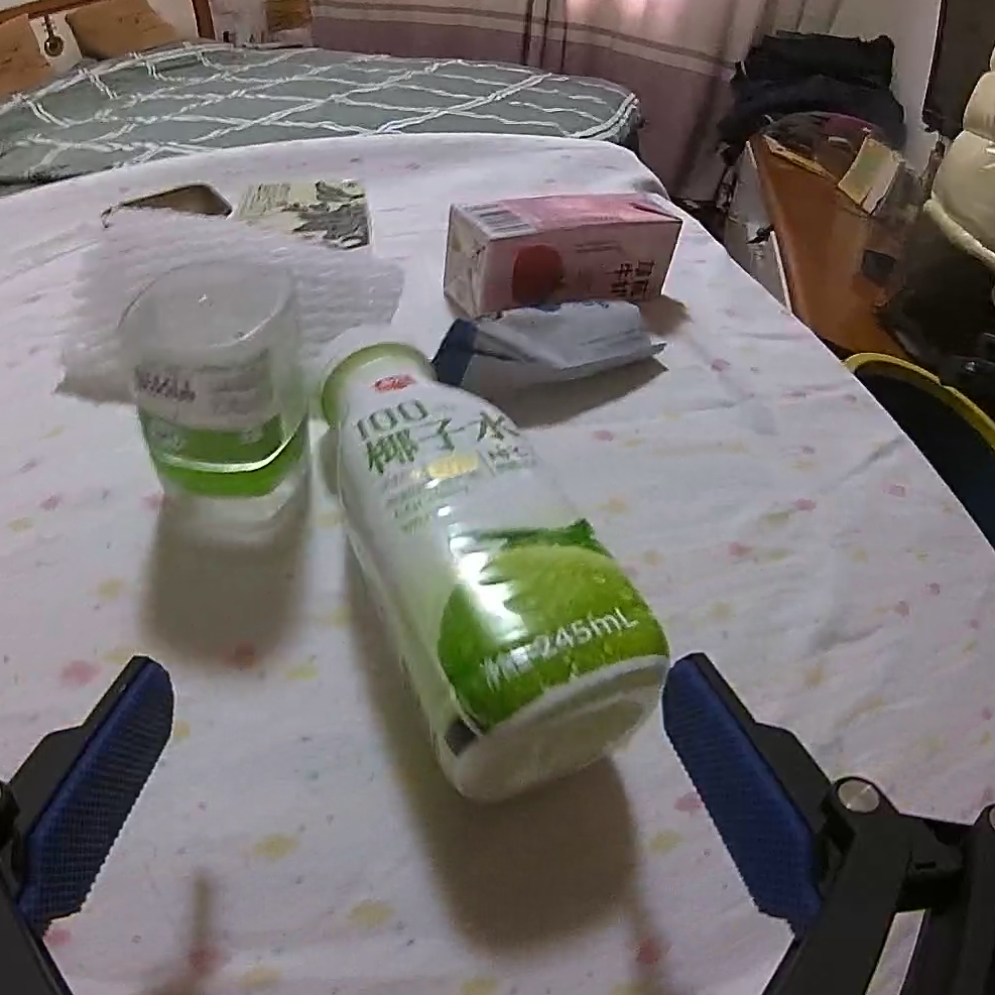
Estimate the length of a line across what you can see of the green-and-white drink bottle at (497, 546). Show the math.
Actual size ≈ 4.8 cm
Endpoints: (375, 596), (579, 514)
Size in the image = sqrt((579 - 375)^2 + (596 - 514)^2) = 220 px
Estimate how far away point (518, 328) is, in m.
0.242
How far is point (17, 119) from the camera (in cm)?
137.4
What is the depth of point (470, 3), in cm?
236.2
